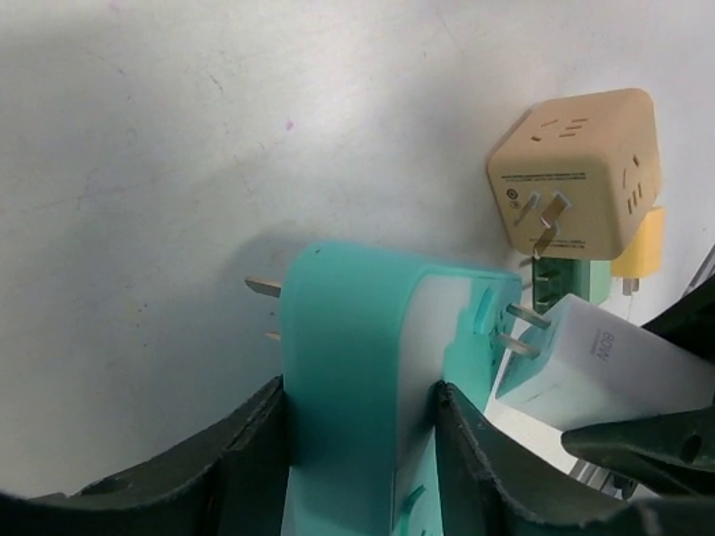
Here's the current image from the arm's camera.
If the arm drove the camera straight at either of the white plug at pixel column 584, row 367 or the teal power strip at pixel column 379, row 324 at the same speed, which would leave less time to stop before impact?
the teal power strip
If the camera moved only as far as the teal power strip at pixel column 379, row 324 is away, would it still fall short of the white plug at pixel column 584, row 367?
yes
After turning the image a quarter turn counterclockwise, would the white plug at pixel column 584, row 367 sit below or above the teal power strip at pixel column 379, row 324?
above
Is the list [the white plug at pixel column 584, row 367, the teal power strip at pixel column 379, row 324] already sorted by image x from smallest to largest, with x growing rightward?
no
